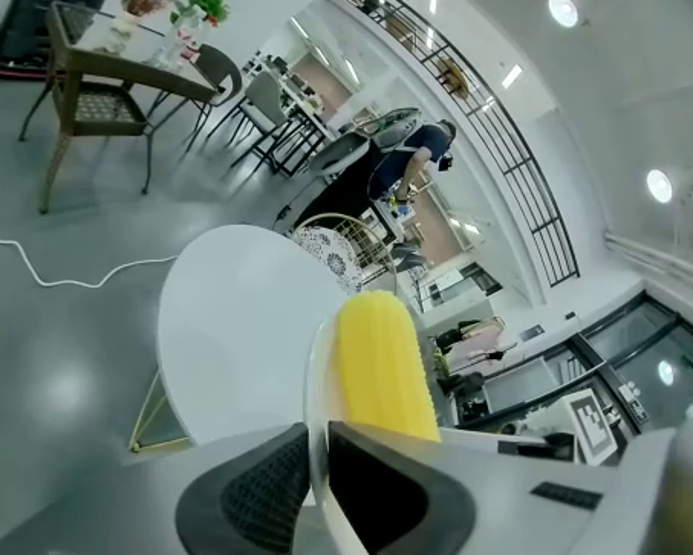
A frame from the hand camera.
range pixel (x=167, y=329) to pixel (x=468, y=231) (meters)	6.9
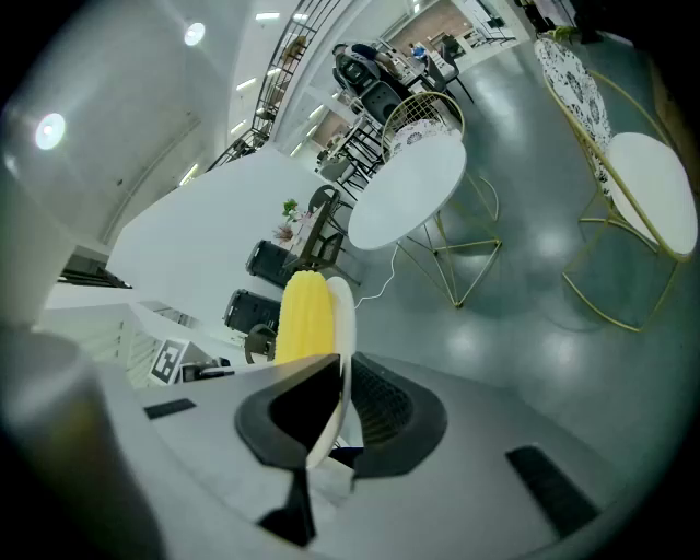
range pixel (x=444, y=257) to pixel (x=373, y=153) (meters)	2.5
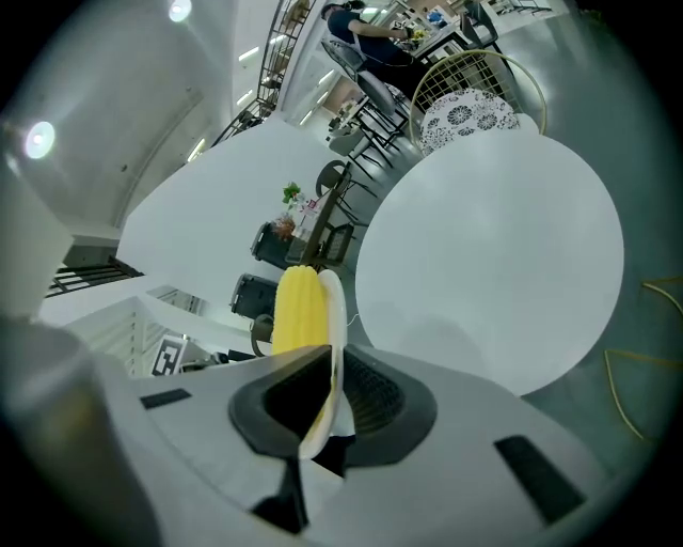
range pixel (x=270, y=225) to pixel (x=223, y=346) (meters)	1.8
